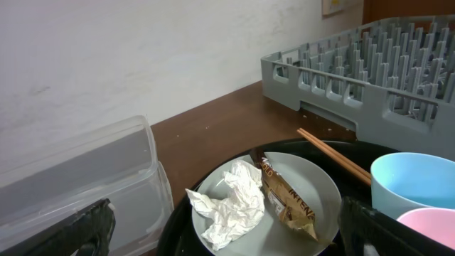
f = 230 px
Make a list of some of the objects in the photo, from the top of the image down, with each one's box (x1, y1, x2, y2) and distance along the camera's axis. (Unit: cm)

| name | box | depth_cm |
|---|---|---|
| gray dish rack | [261, 15, 455, 161] | 51.2 |
| clear plastic container | [0, 117, 173, 256] | 42.0 |
| wooden chopstick | [297, 128, 371, 186] | 30.2 |
| black round tray | [156, 139, 397, 256] | 28.9 |
| brown coffee stick packet | [250, 148, 318, 241] | 26.4 |
| gray plate | [192, 152, 341, 256] | 31.7 |
| blue plastic cup | [371, 153, 455, 219] | 23.2 |
| crumpled white tissue | [186, 160, 264, 251] | 27.5 |
| pink plastic cup | [397, 208, 455, 250] | 17.1 |

